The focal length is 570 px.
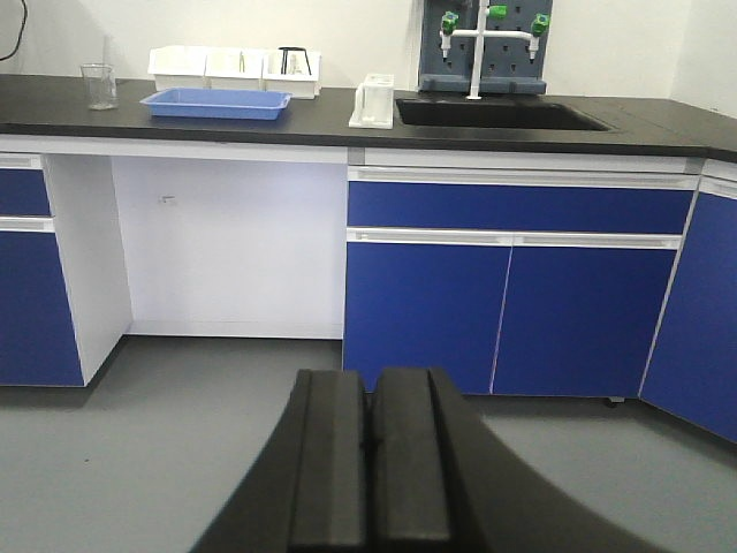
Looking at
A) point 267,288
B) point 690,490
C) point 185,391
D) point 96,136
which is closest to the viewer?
point 96,136

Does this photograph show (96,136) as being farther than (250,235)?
No

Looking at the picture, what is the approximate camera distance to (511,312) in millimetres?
1395

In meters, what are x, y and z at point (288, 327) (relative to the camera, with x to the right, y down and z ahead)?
(-0.258, 0.203, 1.812)

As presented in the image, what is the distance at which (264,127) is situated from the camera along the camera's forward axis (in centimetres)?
124.8

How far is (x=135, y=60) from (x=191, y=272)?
0.718 meters

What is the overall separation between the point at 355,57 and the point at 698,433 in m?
1.447

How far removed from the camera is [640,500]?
1286 mm

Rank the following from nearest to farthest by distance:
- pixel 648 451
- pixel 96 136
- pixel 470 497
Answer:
1. pixel 470 497
2. pixel 96 136
3. pixel 648 451

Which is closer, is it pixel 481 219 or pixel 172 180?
pixel 481 219

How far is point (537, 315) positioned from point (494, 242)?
222 mm

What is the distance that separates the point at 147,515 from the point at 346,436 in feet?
4.306

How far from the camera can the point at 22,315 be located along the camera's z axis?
138.5 centimetres

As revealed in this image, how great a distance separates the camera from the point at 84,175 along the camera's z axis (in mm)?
1435

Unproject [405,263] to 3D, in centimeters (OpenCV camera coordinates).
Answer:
(8.5, -0.1, 134.5)

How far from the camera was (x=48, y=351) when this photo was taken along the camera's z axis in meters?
1.433

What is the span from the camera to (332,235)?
1.692 meters

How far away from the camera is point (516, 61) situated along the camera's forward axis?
5.890ft

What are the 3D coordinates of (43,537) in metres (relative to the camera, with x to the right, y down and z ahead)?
(-0.653, 0.546, 1.154)

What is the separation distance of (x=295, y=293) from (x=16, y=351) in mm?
736

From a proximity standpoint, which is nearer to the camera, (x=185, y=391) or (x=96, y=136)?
(x=96, y=136)

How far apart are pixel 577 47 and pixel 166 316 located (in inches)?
60.59

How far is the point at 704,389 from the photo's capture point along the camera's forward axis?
4.504 ft
